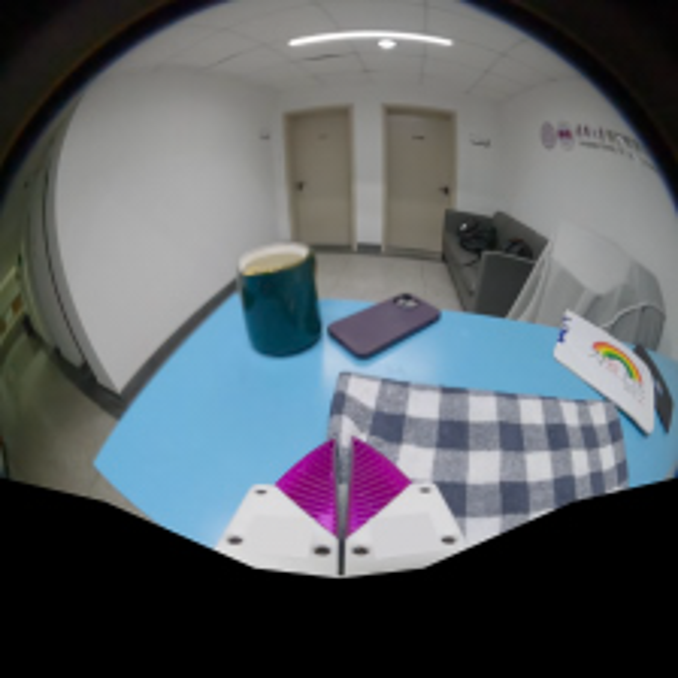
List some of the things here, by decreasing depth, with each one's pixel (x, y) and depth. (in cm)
beige door: [319, 143]; 292.9 cm
beige door: [419, 146]; 267.0 cm
black bag: [476, 237]; 224.2 cm
black bag: [516, 246]; 173.9 cm
gray sofa: [488, 286]; 149.7 cm
purple smartphone: [370, 331]; 35.6 cm
dark green mug: [276, 283]; 27.9 cm
checkered cloth: [500, 461]; 18.2 cm

